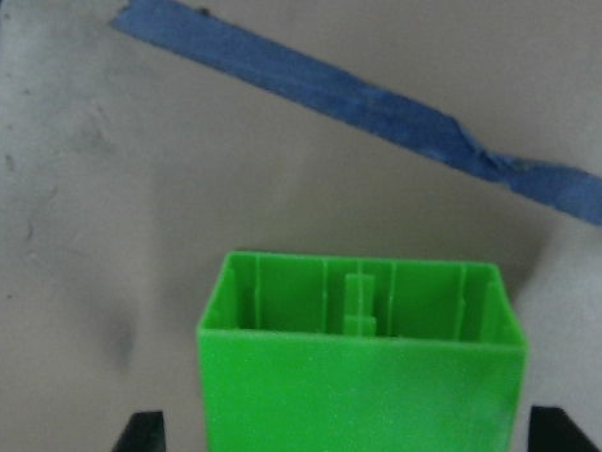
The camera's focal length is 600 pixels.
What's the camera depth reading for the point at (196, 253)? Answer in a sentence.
It's about 5.8 inches away.
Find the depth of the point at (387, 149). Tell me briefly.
Looks like 5.2 inches.
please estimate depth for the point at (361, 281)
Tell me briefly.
About 5.2 inches from the camera.
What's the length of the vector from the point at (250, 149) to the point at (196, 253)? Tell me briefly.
Just about 1.2 inches.
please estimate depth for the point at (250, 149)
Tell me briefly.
5.3 inches.
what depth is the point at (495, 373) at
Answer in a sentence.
I'd say 4.5 inches.
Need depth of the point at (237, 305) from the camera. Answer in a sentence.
The point at (237, 305) sits about 5.6 inches away.
